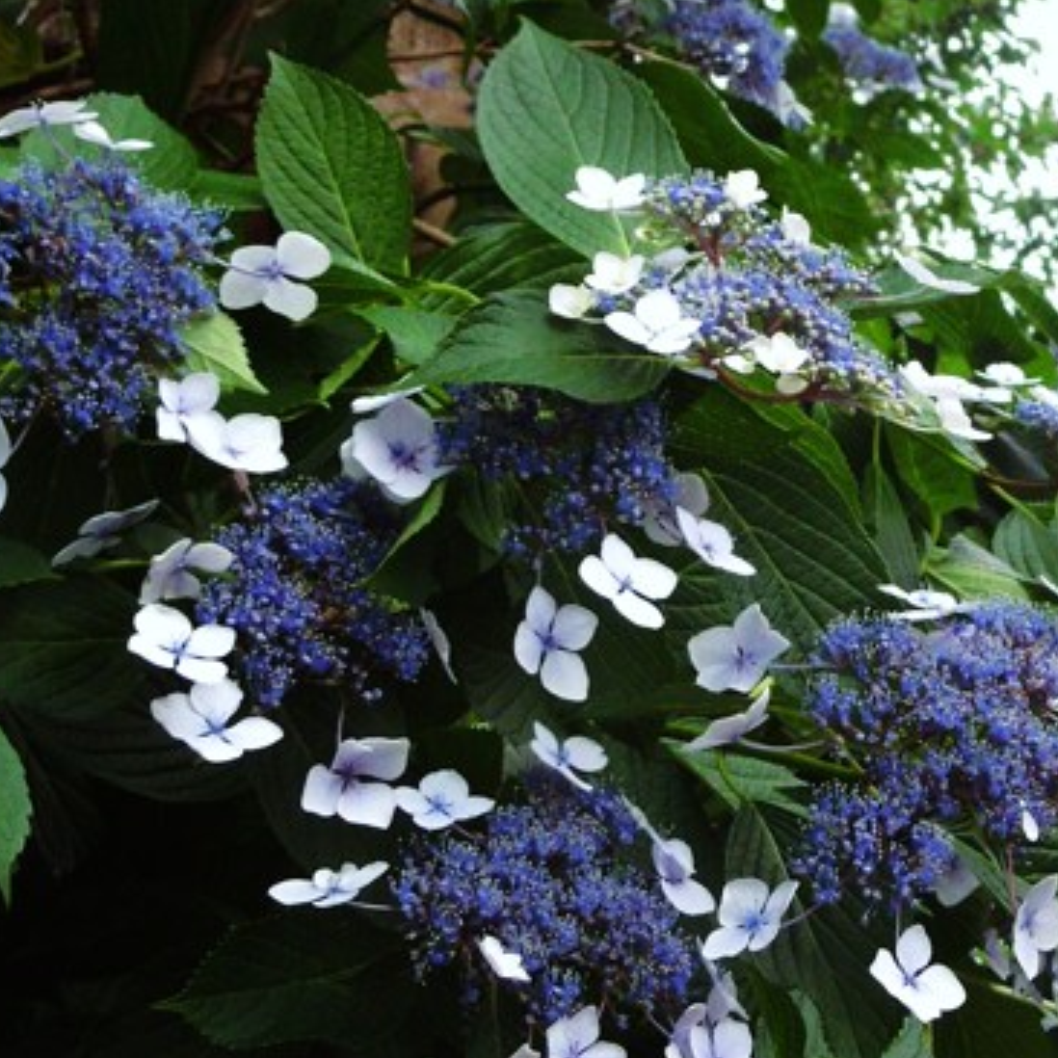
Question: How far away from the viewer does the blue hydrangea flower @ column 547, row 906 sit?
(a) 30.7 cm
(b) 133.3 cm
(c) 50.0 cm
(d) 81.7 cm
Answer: b

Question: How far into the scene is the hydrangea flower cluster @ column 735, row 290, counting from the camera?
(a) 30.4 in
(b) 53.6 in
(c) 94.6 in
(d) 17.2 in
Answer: b

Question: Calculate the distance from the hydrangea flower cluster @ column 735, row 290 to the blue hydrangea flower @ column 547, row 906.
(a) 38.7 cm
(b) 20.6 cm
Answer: b

